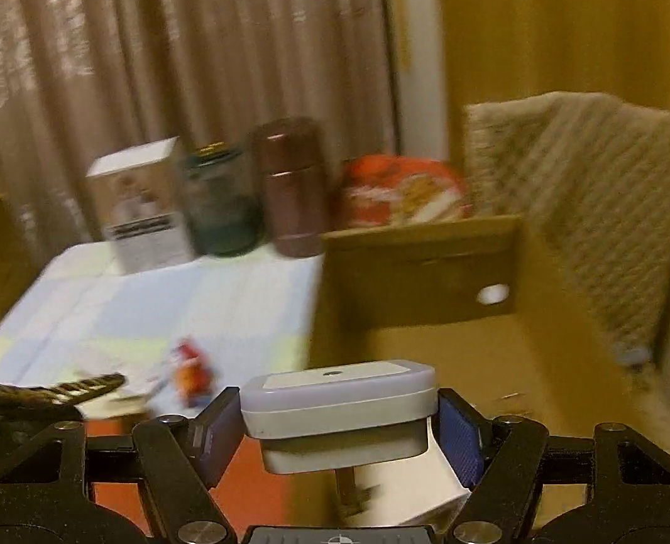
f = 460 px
Estimate the camera's range to the box @ (422,284). Give it in centimetres. Leave out the unit.
50.6

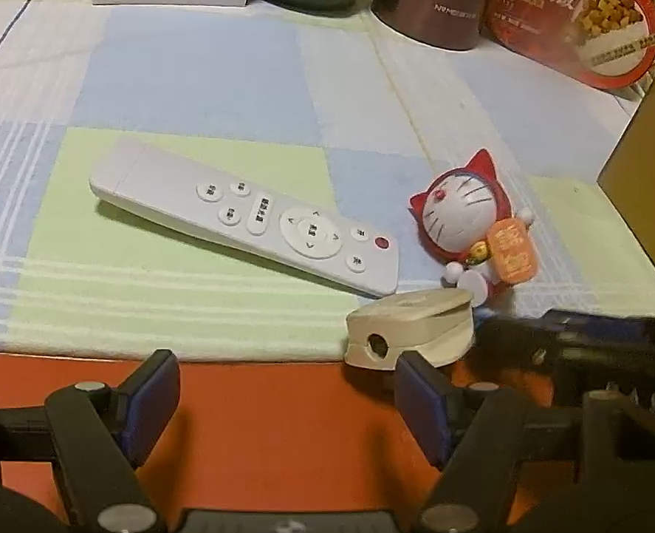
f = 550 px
Estimate the camera's range to pixel (201,246). Give it in centimetres. Leave out the unit.
24.5

